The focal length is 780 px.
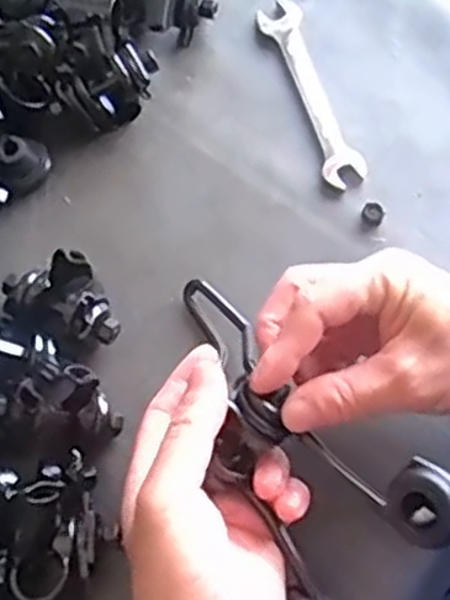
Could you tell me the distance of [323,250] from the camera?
46.4cm

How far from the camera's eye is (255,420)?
36.3cm

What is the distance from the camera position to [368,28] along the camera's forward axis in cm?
50.2

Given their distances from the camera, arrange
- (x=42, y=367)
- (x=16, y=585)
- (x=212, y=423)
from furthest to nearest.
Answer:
(x=42, y=367) > (x=16, y=585) > (x=212, y=423)

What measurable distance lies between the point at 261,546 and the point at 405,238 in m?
0.194

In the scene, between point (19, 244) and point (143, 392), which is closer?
point (143, 392)

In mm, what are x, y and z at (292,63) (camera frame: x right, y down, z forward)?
(45, -157, 506)

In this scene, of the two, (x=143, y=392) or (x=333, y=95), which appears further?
(x=333, y=95)

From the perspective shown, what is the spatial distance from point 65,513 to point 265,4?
1.130 ft

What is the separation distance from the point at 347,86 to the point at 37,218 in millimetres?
212

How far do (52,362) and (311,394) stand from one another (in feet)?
0.502

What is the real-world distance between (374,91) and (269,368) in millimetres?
224

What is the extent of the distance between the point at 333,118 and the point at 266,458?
0.731 feet

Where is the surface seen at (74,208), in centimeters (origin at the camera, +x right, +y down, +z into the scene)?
(-9.2, -5.7, 48.9)

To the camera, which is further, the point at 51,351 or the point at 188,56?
the point at 188,56

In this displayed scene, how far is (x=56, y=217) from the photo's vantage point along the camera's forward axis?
489mm

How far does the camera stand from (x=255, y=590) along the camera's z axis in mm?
352

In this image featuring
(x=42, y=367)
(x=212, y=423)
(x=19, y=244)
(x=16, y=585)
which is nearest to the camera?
(x=212, y=423)

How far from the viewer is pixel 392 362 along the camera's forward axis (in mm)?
344

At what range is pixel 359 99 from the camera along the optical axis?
0.488m

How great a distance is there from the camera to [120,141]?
502mm

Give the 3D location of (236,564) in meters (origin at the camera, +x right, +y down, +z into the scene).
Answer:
(0.005, 0.112, 0.349)

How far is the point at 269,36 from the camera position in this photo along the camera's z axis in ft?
1.680
